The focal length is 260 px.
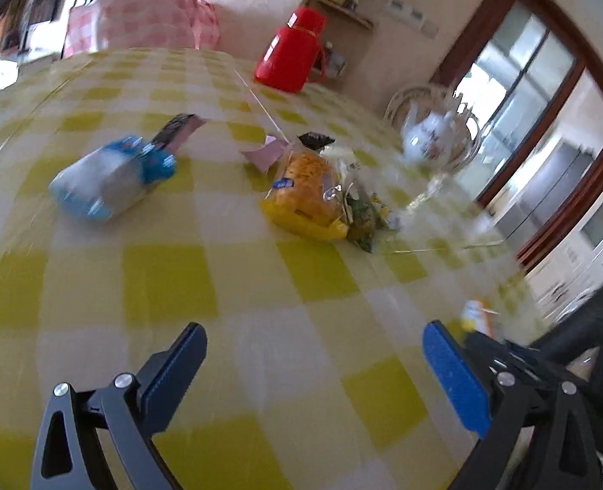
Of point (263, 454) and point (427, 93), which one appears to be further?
point (427, 93)

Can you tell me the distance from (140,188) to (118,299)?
3.08 inches

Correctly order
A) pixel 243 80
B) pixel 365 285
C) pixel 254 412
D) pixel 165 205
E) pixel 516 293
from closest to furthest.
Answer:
1. pixel 254 412
2. pixel 165 205
3. pixel 365 285
4. pixel 516 293
5. pixel 243 80

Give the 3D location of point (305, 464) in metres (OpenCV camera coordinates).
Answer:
(0.000, 0.113, 0.100)

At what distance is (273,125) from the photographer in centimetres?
38.5

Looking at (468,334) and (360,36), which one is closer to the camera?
(468,334)

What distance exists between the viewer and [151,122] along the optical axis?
0.254 meters

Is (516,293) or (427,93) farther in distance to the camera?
(427,93)

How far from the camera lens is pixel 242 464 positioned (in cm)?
9.0

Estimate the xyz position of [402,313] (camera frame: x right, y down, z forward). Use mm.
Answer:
(87, 59, 211)

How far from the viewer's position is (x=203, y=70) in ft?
1.628

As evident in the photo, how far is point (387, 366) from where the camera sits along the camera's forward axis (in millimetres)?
166

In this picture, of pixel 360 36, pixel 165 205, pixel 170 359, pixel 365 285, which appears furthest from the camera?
pixel 360 36

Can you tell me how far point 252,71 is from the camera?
2.156ft

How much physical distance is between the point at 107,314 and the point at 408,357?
20.7 cm

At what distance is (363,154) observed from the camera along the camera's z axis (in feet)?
1.516

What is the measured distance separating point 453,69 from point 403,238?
1.446 metres

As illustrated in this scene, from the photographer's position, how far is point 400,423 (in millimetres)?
135

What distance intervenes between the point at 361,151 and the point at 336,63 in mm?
1031

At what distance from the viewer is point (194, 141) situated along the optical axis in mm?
261

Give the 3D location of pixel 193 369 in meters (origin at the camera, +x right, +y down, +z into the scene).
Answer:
(-0.045, 0.050, 0.092)

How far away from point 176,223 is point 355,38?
1492 mm

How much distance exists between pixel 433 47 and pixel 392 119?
1.714ft
